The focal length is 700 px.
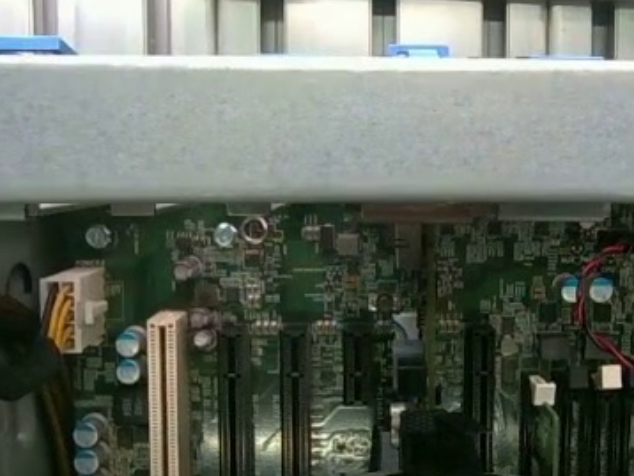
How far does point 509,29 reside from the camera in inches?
9.54

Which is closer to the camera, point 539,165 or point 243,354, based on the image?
point 539,165

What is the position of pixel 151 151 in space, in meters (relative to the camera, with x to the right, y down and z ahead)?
(-0.019, -0.010, 0.082)

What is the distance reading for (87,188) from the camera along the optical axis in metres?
0.083

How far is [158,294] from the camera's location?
239mm

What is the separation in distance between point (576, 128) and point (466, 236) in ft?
0.504

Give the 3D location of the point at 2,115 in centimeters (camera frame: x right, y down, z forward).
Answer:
(-3.5, -1.4, 8.3)

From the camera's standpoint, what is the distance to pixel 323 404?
0.239m

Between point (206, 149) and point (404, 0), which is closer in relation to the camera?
point (206, 149)

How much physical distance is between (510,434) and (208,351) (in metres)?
0.106

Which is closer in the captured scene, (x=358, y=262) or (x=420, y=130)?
(x=420, y=130)

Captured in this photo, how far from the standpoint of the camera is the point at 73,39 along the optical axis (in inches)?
10.01

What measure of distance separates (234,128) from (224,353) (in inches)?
6.52

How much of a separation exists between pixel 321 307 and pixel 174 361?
50mm

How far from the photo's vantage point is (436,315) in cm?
23.3

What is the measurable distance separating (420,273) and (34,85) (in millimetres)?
167

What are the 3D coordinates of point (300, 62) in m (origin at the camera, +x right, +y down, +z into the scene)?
(-0.002, -0.020, 0.081)

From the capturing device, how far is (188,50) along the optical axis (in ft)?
0.827

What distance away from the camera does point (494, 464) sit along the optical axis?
0.235 metres

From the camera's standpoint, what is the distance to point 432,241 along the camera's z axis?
23.0cm
